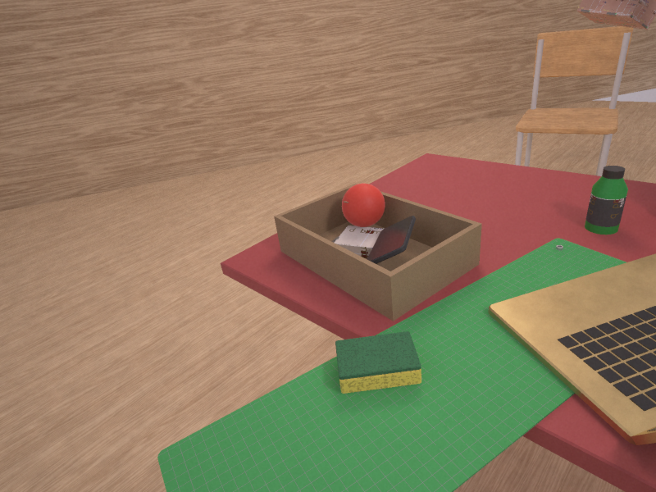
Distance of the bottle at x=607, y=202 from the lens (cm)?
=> 69
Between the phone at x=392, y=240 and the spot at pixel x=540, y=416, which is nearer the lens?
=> spot at pixel x=540, y=416
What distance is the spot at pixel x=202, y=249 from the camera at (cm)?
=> 235
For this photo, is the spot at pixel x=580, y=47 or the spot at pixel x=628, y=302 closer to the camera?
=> spot at pixel x=628, y=302
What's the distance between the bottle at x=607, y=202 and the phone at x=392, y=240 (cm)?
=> 37
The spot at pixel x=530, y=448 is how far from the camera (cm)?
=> 110
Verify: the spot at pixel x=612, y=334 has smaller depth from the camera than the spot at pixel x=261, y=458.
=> no
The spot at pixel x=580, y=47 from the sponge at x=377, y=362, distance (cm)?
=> 239
